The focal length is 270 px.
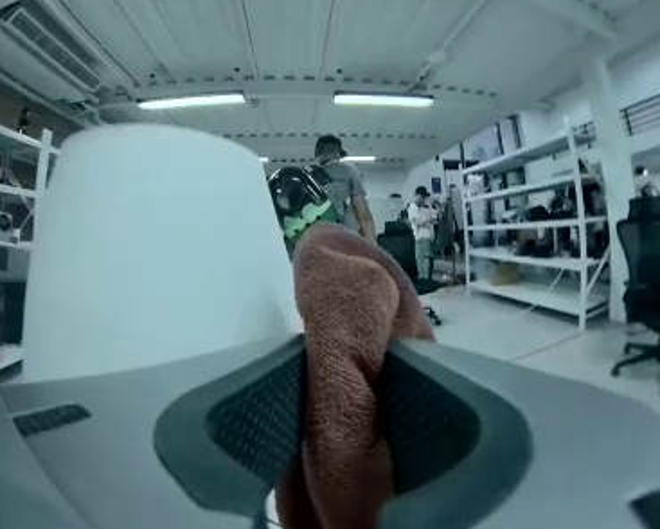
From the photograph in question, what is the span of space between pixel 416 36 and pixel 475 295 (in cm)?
339.3

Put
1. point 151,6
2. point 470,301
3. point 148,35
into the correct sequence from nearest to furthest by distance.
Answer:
point 151,6, point 148,35, point 470,301

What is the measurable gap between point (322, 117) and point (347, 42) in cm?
186.3

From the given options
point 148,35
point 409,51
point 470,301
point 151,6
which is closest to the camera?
point 151,6

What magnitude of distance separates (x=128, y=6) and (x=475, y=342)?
423.0cm

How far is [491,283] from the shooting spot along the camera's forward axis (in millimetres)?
3515

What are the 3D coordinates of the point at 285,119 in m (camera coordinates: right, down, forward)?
(-0.761, -2.310, 3.940)

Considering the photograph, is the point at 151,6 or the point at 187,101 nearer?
the point at 151,6

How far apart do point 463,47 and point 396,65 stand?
77.9cm

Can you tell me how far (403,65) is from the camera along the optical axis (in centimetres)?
247.8

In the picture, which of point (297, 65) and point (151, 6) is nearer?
point (151, 6)

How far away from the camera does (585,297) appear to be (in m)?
1.942

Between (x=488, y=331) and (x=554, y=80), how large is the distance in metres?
2.943

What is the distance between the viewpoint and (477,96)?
3.012 m

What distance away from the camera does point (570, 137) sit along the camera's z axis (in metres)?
1.756

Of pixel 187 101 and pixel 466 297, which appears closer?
pixel 187 101

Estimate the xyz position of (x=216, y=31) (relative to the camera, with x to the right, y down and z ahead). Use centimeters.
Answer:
(-109.4, -205.6, 180.7)

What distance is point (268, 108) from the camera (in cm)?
352.3

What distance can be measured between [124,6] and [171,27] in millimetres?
470

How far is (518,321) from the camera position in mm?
2534

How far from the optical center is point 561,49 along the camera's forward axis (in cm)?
175.1

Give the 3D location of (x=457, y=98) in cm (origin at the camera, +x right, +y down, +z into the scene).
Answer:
(175.4, -220.7, 299.0)

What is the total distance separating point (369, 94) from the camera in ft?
8.284
